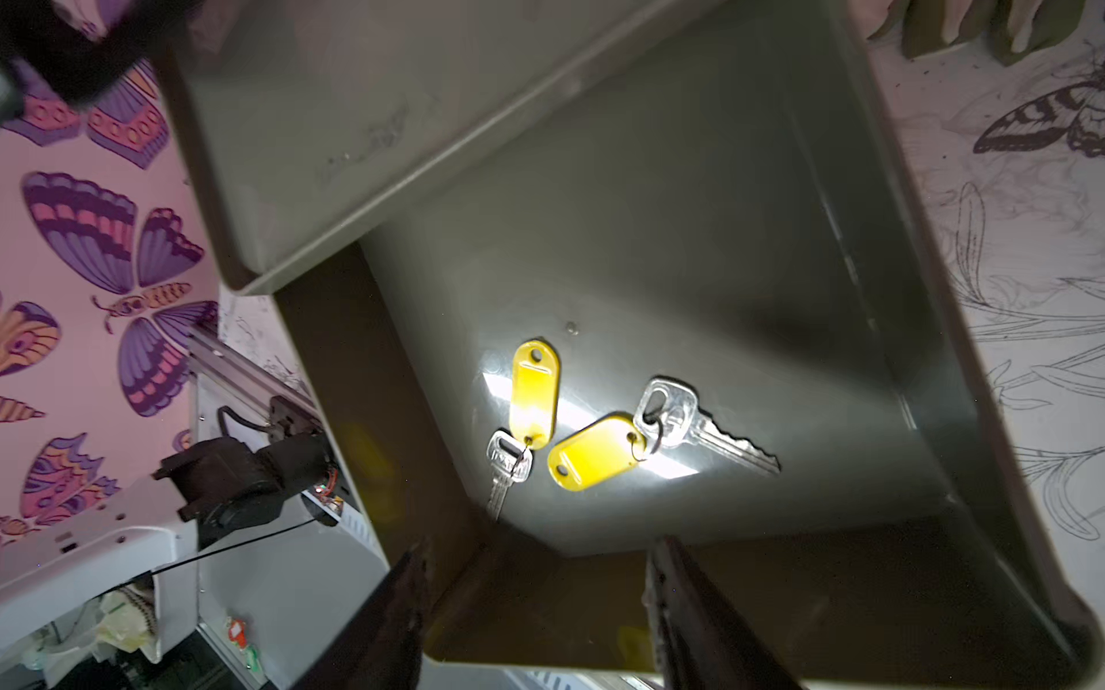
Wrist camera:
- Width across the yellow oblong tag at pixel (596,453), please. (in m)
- about 0.02 meters
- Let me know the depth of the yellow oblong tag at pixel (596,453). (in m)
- about 0.17 meters
